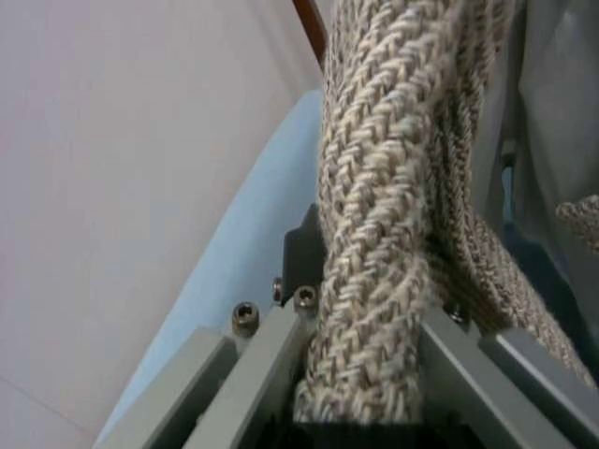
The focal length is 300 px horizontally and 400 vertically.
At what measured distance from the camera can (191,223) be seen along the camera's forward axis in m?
0.572

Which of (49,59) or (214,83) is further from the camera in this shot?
(214,83)

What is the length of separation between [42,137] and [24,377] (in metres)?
0.235

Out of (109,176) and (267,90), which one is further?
(267,90)

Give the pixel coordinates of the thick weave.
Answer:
(383,215)

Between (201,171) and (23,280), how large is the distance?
0.977 ft

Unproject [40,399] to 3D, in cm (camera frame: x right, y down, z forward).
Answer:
(-34.2, 17.3, 40.2)

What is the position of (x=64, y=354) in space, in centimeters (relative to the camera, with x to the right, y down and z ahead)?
(-32.5, 13.3, 42.1)

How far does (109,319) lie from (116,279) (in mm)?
47

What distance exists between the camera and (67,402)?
426 millimetres

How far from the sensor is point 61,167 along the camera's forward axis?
1.364 ft

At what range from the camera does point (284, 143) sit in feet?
2.074

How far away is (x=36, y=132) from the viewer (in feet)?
1.295

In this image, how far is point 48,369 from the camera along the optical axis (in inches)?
16.01

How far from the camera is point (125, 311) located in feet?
1.579

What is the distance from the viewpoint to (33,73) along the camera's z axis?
1.295 ft

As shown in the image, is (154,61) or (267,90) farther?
(267,90)

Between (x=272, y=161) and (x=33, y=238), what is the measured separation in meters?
0.384
